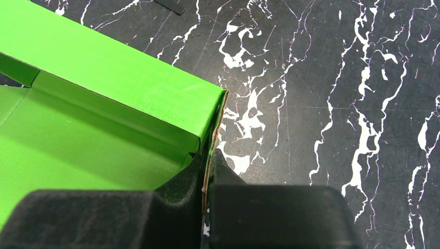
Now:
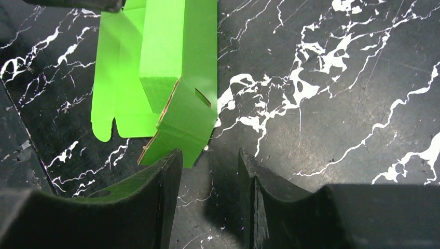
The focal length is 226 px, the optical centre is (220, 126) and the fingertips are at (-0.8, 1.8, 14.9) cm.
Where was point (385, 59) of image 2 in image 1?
[292, 106]
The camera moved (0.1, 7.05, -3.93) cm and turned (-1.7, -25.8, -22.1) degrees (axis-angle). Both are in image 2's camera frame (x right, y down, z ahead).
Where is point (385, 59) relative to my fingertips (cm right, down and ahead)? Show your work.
In image 1: (292, 106)
Lens distortion: small
With the camera's turn undone = (292, 106) rotated by (1.7, 25.8, 22.1) degrees = (436, 153)
Parallax in y = 153 - 59 = 94 px
Pixels from centre = 153 - 126 = 27 px
Depth = (focal length * move down - pixels from centre * move ahead) / parallax = (226 * 7.05 - 27 * (-3.93)) / 94 = (1593.3 - (-106.11)) / 94 = 1699.41 / 94 = 18.1 cm
Right of the camera: about 13.4 cm
Down from the camera: about -5.4 cm
From the fingertips = (right, down, depth) - fingertips = (13.4, -5.4, 18.1) - (-0.8, 1.8, 14.9) = (14.2, -7.2, 3.2) cm
Between the fingers? no
